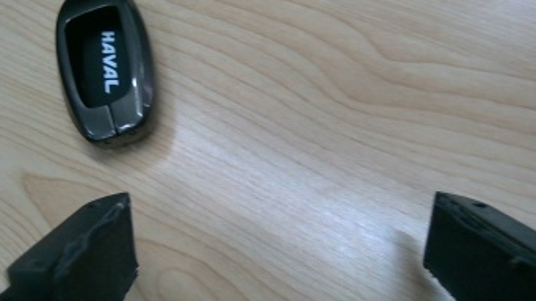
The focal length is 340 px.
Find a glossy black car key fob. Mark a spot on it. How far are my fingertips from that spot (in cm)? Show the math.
Where the fingertips would meet: at (277, 207), depth ≈ 11.2 cm
Glossy black car key fob: at (104, 52), depth ≈ 15.2 cm
Ahead = object depth − fingertip depth = 15.2 − 11.2 = 4.0 cm
Right of the fingertips ≈ -7.4 cm
Down from the fingertips ≈ -6.7 cm
Straight-line distance = √(ahead² + right² + down²) = √(4.0² + (-7.4)² + (-6.7)²) = 10.8 cm
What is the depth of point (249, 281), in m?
0.113
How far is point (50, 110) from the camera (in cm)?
15.6
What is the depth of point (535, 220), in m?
0.108
